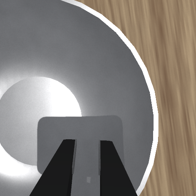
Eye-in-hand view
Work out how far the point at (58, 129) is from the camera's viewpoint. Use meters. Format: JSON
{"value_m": 0.232}
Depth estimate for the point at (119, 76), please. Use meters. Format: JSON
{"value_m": 0.211}
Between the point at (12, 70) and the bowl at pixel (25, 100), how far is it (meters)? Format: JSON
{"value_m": 0.027}
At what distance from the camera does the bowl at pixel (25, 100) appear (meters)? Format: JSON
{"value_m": 0.234}
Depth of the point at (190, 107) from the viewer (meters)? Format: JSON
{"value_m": 0.233}
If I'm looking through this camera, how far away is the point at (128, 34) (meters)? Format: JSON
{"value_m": 0.238}
